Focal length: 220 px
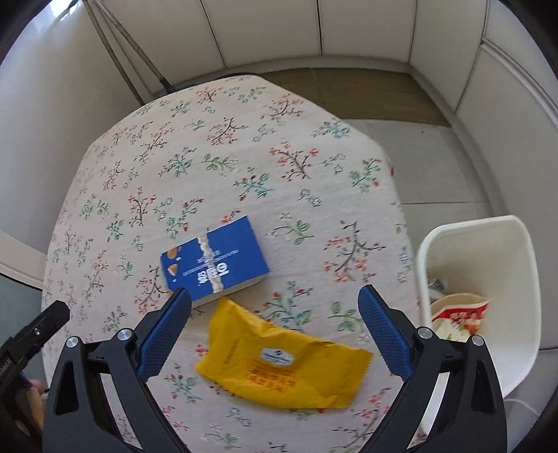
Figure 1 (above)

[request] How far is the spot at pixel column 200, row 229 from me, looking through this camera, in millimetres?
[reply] 208
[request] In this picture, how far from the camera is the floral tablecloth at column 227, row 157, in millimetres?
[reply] 239
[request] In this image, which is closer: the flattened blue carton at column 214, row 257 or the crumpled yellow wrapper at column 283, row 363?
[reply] crumpled yellow wrapper
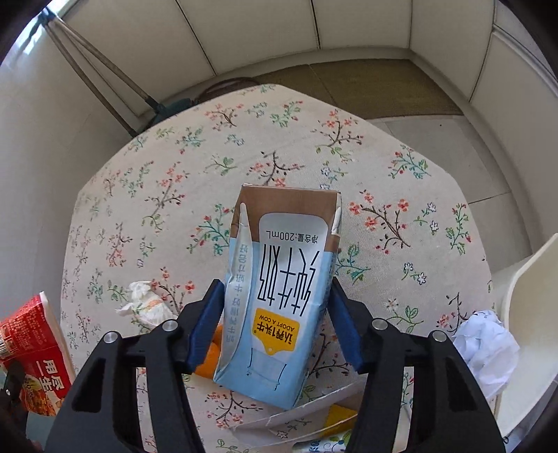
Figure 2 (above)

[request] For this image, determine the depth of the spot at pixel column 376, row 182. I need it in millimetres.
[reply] 176
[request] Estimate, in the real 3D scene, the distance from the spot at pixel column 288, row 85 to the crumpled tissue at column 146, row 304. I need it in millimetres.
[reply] 771
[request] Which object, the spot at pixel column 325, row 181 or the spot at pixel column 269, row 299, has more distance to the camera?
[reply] spot at pixel column 325, row 181
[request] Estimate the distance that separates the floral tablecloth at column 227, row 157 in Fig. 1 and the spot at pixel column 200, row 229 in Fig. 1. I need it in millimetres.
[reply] 92
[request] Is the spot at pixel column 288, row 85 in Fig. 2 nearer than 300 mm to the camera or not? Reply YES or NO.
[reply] NO
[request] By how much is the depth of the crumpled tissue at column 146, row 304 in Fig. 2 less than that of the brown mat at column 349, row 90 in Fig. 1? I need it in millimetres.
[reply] 483
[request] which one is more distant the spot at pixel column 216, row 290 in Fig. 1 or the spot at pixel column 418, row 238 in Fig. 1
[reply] spot at pixel column 418, row 238 in Fig. 1
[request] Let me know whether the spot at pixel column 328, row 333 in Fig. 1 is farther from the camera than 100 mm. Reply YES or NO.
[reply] YES
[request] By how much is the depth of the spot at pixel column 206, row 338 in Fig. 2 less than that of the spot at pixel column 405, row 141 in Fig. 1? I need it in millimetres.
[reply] 440
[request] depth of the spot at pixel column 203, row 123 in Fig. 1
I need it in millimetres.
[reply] 270
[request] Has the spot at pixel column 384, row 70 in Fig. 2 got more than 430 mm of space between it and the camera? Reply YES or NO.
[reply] YES
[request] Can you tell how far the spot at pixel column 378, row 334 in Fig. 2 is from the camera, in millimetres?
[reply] 68
